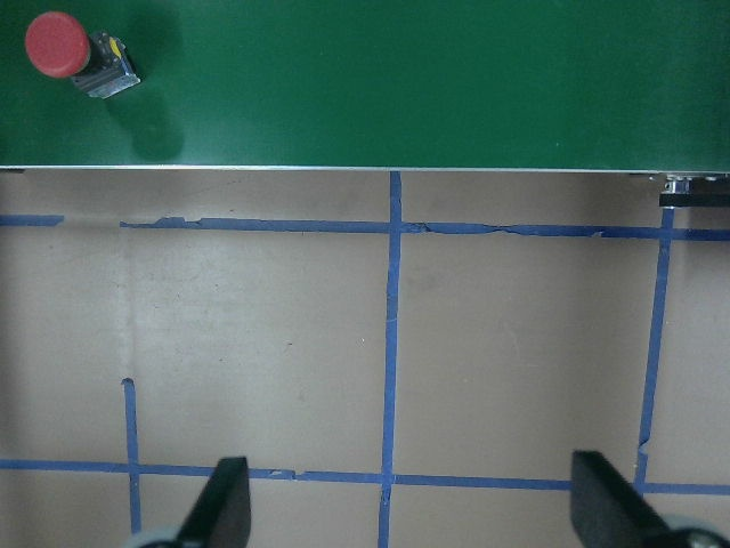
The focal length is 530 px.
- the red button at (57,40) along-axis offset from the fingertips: 20.0 cm
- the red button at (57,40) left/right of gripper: Left
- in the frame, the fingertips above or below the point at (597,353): Below
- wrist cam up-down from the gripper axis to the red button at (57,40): Up 18.7 cm
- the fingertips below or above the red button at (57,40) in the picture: Below
